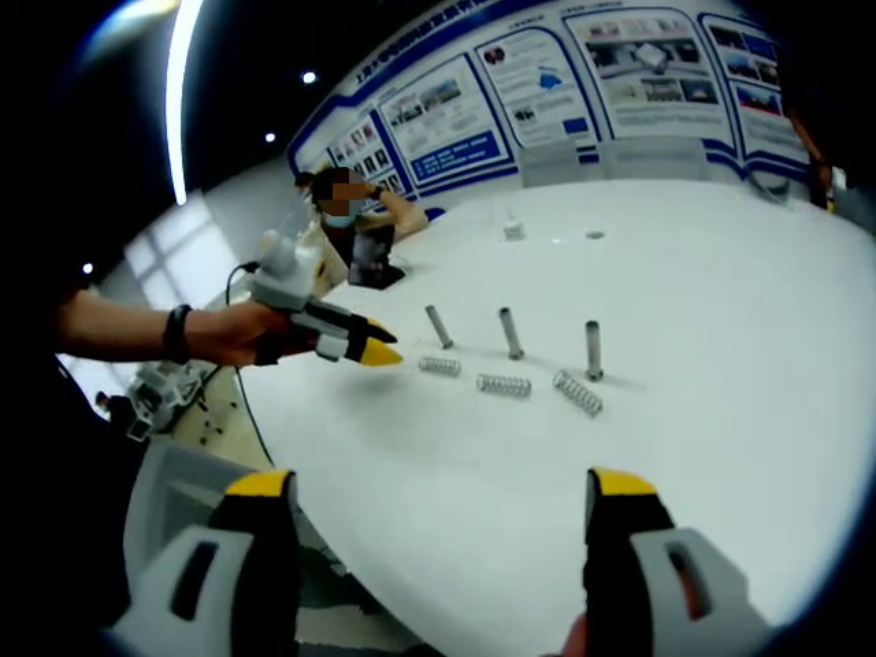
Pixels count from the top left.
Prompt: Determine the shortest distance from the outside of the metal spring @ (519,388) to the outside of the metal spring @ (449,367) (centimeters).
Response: 3

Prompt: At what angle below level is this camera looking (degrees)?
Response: 30

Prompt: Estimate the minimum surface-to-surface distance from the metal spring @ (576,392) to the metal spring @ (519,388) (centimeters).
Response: 2

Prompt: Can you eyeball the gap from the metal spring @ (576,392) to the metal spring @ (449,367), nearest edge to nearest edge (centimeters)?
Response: 10

